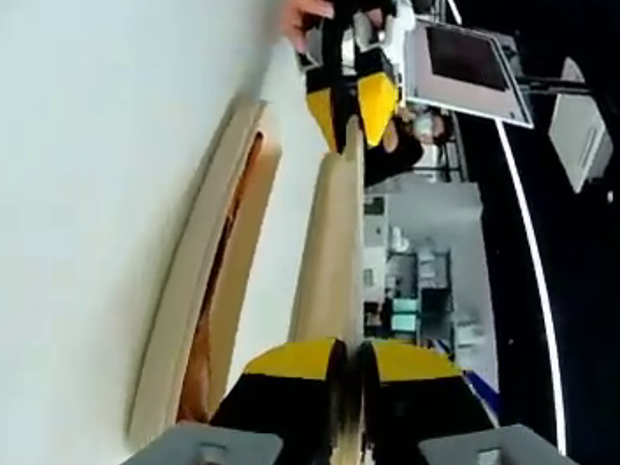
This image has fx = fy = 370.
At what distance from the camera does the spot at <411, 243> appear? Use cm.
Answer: The depth is 497.9 cm.
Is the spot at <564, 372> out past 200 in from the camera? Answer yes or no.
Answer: no
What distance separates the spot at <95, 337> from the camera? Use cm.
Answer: Estimated at 12.7 cm.
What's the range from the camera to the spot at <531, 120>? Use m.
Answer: Around 0.562 m.
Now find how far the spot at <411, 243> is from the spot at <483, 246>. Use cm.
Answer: Roughly 101.0 cm.
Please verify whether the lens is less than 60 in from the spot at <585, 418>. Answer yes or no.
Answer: no
